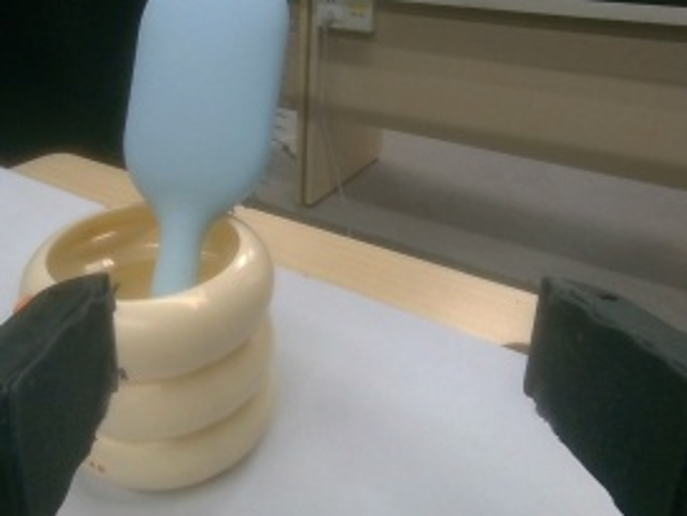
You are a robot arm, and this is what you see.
- distance from camera to the spot at pixel x=54, y=471?
- 7 cm
- Given the spot at pixel x=683, y=386 and the spot at pixel x=547, y=182, return the one closer to the camera.
- the spot at pixel x=683, y=386
- The spot at pixel x=658, y=439 vs the spot at pixel x=174, y=383: is the first one nearer the camera?
- yes
- Given 200 cm, is the spot at pixel x=627, y=66 nearer the camera than that?
- yes
- Please report the distance between the lens and the spot at pixel x=532, y=33.
- 144 cm
- Now find how far the spot at pixel x=54, y=471 is from the spot at pixel x=658, y=439.
- 8 cm
